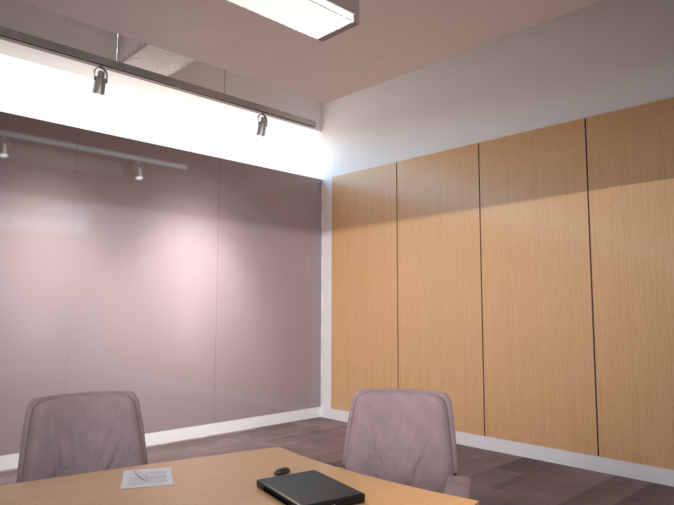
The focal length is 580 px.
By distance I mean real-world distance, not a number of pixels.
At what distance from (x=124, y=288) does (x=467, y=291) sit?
3.40m

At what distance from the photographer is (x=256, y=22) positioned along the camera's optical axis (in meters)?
3.58

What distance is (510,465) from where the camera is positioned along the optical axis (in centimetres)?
506

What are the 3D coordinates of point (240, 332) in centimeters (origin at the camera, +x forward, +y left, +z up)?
(660, 109, -90)

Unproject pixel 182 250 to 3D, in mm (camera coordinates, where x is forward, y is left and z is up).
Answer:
(6159, 1629, 24)

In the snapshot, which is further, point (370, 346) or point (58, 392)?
point (370, 346)

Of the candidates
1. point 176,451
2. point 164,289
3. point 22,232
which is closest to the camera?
point 22,232

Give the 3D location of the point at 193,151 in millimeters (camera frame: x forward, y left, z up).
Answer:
(6712, 1646, 1162)

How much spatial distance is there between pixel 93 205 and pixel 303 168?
120 inches

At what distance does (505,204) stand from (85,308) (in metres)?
4.10

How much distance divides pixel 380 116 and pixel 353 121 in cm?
45

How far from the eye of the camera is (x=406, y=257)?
21.4ft

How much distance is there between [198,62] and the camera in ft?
21.2

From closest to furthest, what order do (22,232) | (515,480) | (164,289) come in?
(515,480) → (22,232) → (164,289)

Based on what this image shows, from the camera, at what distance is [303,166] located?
787 cm

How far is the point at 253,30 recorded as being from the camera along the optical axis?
3.68 m

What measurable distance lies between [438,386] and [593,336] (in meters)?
1.73

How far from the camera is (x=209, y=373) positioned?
20.6 feet

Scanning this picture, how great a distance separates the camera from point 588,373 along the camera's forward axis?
4988 millimetres

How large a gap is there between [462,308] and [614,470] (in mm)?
1951

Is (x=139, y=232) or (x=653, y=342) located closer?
(x=653, y=342)

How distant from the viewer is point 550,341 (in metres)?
5.25

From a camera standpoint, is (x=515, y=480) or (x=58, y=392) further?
(x=58, y=392)
